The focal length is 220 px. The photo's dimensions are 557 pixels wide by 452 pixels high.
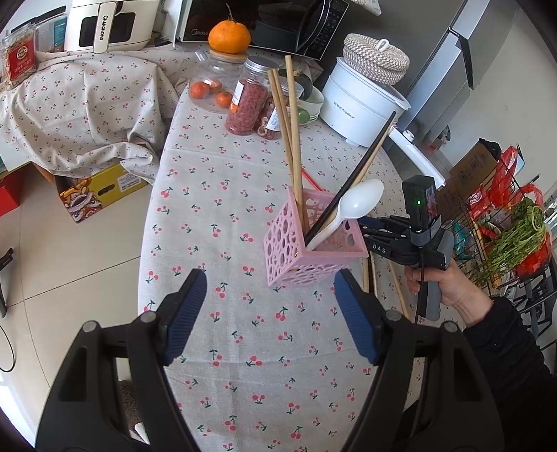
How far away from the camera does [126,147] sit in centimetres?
43.1

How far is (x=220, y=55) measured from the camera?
0.991ft

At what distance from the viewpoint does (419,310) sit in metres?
0.27

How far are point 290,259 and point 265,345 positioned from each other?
0.341 ft

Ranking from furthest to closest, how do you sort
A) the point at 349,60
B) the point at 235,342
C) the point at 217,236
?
the point at 349,60
the point at 217,236
the point at 235,342

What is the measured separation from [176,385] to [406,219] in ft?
1.28

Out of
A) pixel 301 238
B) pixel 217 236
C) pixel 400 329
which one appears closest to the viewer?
pixel 400 329

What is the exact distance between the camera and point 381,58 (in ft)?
1.04

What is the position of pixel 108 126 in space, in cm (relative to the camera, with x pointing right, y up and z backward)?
(-40.7, 23.6, -36.6)

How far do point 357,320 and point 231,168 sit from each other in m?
0.30

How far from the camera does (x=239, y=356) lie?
0.20 meters

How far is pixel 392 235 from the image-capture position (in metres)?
0.28

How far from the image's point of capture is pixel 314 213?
9.93 inches

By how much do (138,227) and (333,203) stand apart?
53.6 cm

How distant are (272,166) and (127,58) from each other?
1.346ft

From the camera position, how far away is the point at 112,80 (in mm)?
275

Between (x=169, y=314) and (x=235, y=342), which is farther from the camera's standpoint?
(x=235, y=342)

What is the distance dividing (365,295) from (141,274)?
0.752ft

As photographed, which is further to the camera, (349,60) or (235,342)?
(349,60)

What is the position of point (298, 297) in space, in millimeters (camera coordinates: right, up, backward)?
(25, -89, -262)

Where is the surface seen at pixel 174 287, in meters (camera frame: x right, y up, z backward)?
(-0.111, -0.068, -0.212)

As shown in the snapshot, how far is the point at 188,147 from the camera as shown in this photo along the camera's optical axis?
31.9 cm

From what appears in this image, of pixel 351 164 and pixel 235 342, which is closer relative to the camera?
pixel 235 342
